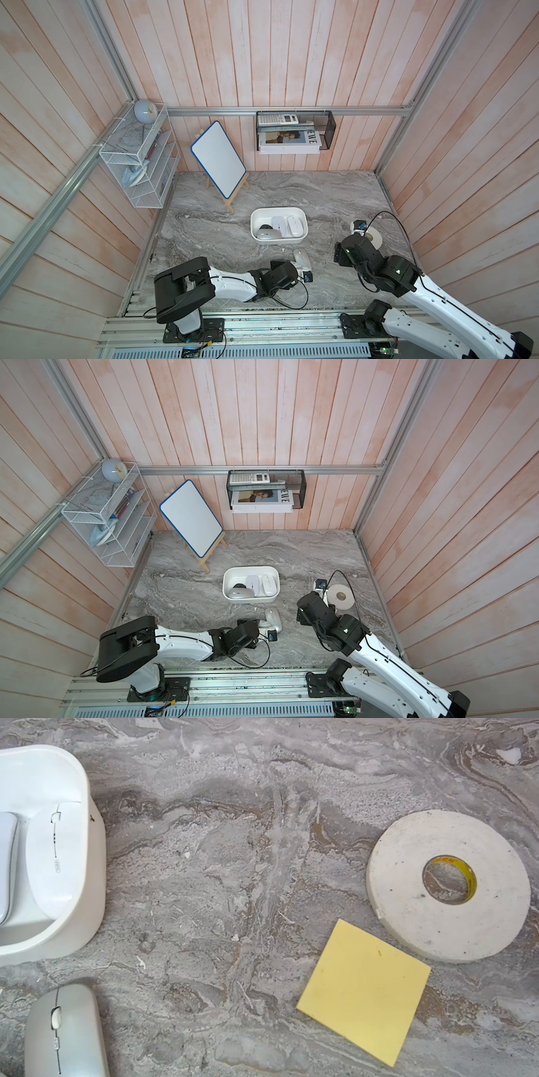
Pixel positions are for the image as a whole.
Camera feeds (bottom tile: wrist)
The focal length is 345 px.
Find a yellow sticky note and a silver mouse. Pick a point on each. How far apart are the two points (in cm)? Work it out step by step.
Yellow sticky note: pixel (365, 991), depth ≈ 25.9 cm
Silver mouse: pixel (63, 1039), depth ≈ 24.9 cm
Gap in the image plane ≈ 22.4 cm
Depth gap = 25.9 − 24.9 = 1.0 cm
Distance = √(gap in the image plane² + depth gap²) = √(22.4² + 1.0²) = 22.4 cm
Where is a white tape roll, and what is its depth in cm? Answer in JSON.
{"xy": [451, 932], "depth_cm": 26.7}
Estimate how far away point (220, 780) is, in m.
0.342
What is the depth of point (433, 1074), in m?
0.246
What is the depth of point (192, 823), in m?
0.328
